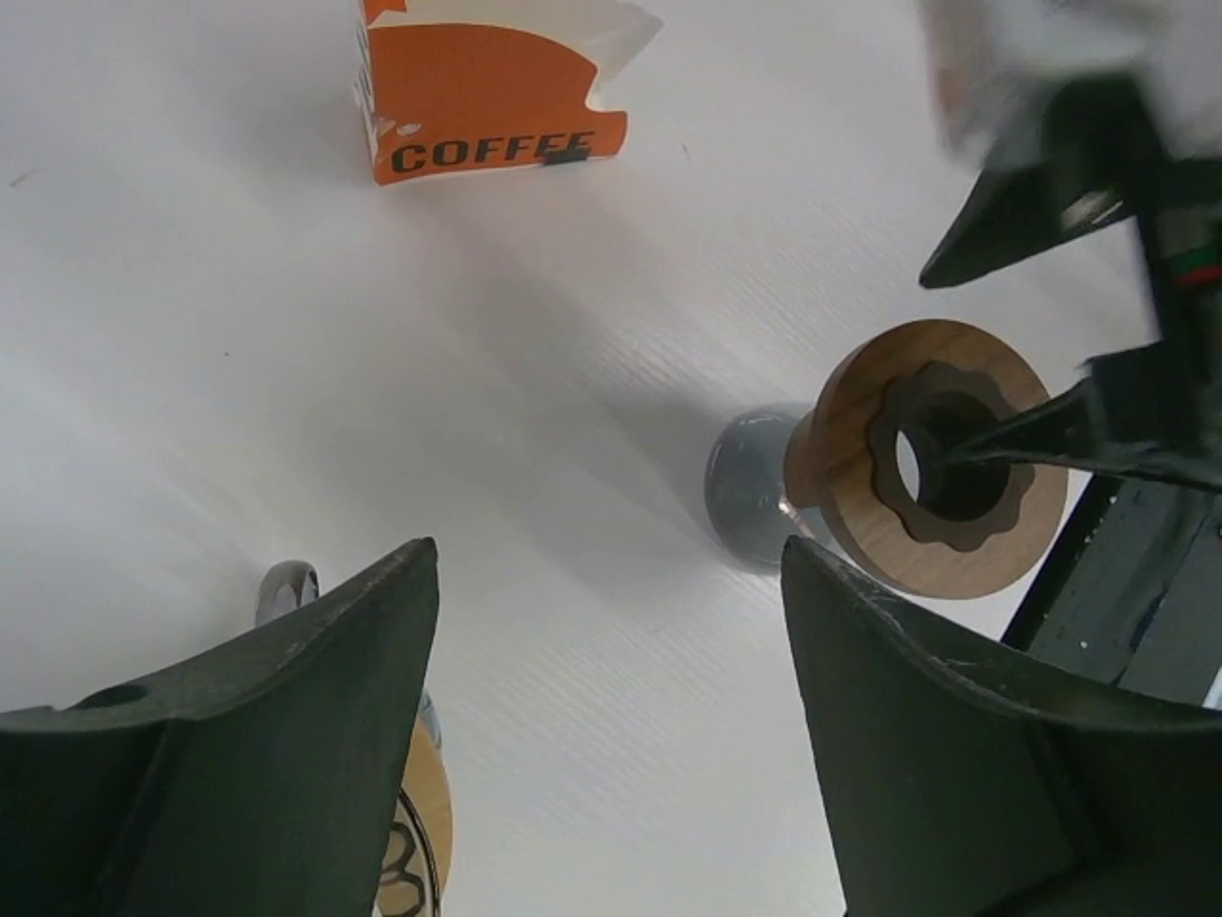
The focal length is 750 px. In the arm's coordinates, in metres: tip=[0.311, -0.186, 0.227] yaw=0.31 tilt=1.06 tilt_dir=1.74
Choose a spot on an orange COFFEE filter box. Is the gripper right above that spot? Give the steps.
Orange COFFEE filter box: at (489, 92)
Where the gripper would land: (509, 571)
Offset right in the image ~ -0.018 m
Offset up in the image ~ 0.194 m
Image right, in the arm's axes = (cos(yaw), sin(yaw)) = (cos(0.31), sin(0.31)) = (0.952, 0.305)
Image up, in the arm's axes = (-sin(yaw), cos(yaw)) = (-0.305, 0.952)
Move = offset right * image right + offset up * image up = -0.018 * (0.952, 0.305) + 0.194 * (-0.305, 0.952) = (-0.076, 0.179) m
Target = tip + move = (0.311, -0.186) + (-0.076, 0.179) = (0.235, -0.007) m
Length of the move = sqrt((-0.076)**2 + 0.179**2) = 0.194 m
Lined up (within 0.02 m)? 0.194 >= 0.02, so no
